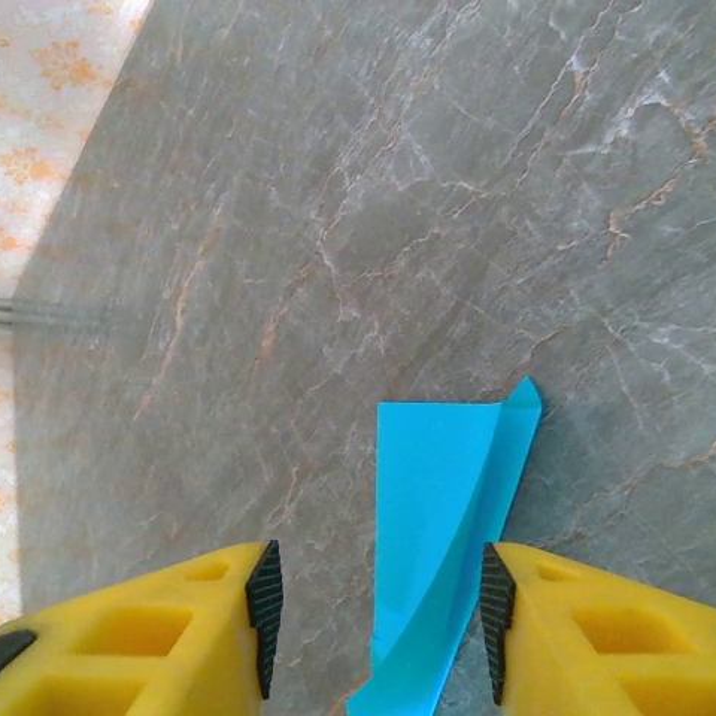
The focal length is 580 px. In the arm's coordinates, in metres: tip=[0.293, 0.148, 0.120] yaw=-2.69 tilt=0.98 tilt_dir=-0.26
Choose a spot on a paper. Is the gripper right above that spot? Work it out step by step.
Paper: pixel (442, 515)
Going straight down, the gripper lands at: (660, 507)
Offset right in the picture ≈ -0.079 m
Offset up in the picture ≈ -0.011 m
Picture right, in the arm's axes = (cos(yaw), sin(yaw)) = (cos(-2.69), sin(-2.69)) = (-0.900, -0.436)
Picture up, in the arm's axes = (-sin(yaw), cos(yaw)) = (0.436, -0.900)
Move = offset right * picture right + offset up * picture up = -0.079 * (-0.900, -0.436) + (-0.011) * (0.436, -0.900) = (0.066, 0.044) m
New position = tip + move = (0.293, 0.148) + (0.066, 0.044) = (0.359, 0.192) m
Length of the move = sqrt(0.066^2 + 0.044^2) = 0.079 m
Lined up (within 0.02 m)? 0.079 >= 0.02, so no
